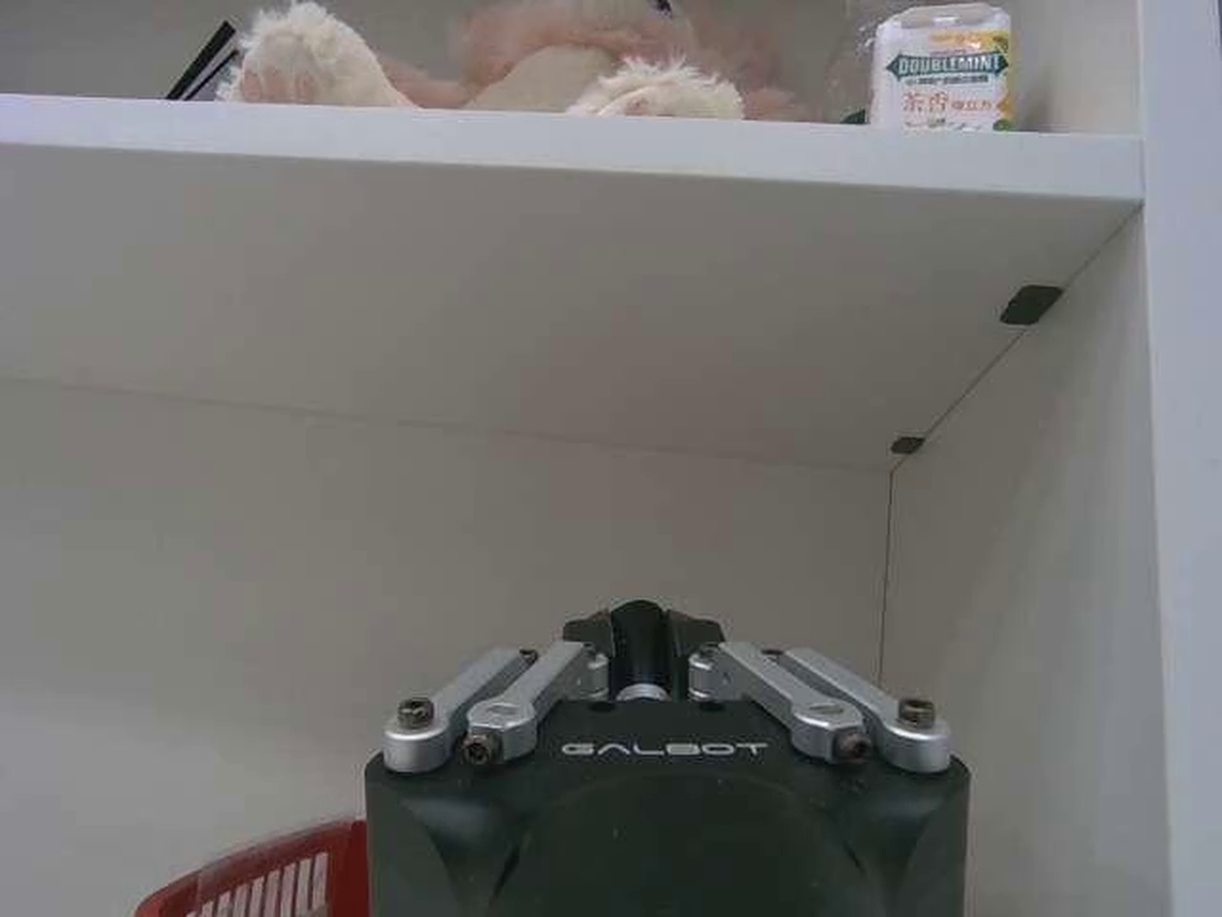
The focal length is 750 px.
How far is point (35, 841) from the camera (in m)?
0.384
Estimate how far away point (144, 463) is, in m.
0.438
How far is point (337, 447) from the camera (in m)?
0.424
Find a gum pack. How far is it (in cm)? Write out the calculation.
Pixel: (949, 67)
Opposite edges: (871, 67), (1011, 67)
Size in pixels = 1011 − 871 = 140 px
Physical size ≈ 4.0 cm
Depth = focal length × physical size ÷ size in pixels = 750 × 4.0 ÷ 140 = 21.4 cm
